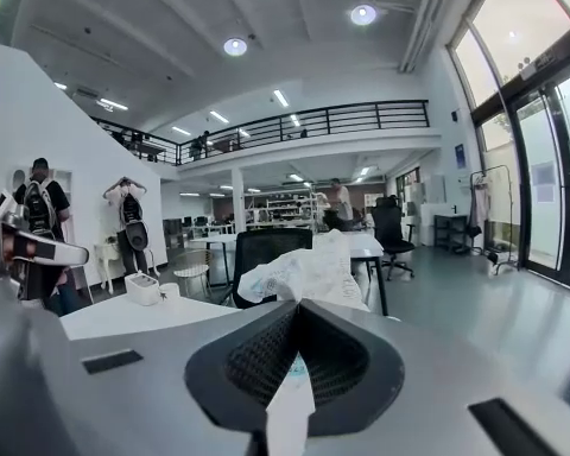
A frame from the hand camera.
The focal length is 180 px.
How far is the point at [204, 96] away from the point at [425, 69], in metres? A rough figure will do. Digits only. 6.4
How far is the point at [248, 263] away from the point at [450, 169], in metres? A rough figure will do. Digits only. 4.2
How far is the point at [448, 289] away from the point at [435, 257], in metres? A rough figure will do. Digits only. 1.4
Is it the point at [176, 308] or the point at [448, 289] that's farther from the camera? point at [448, 289]
